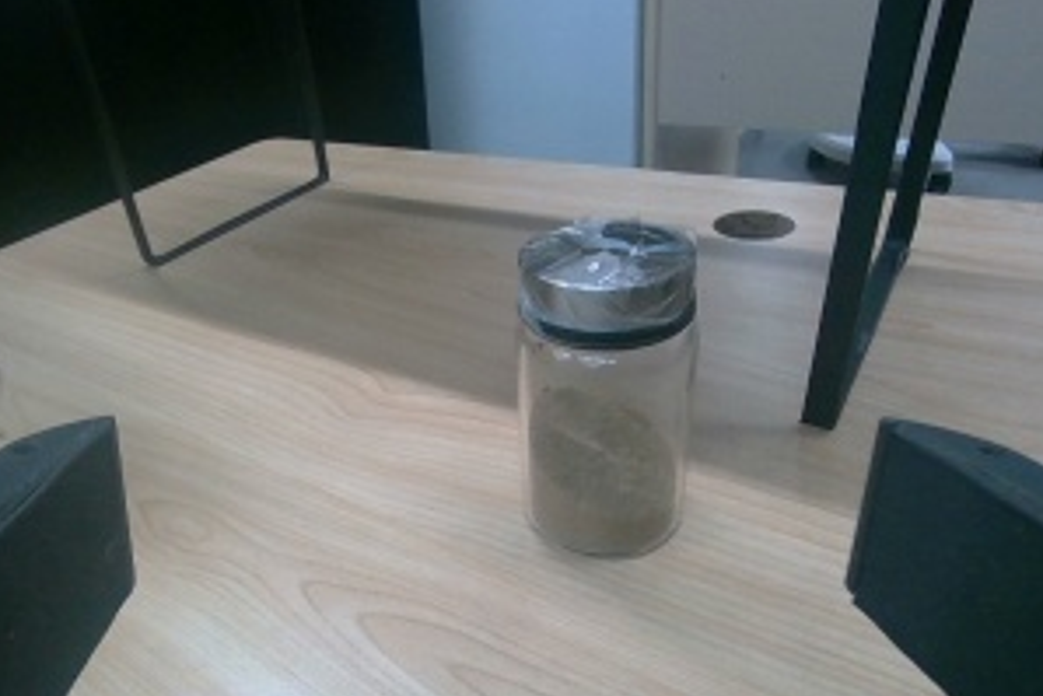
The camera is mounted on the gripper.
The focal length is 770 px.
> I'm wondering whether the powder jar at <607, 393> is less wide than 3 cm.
No.
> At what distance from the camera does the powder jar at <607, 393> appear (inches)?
10.4 in.
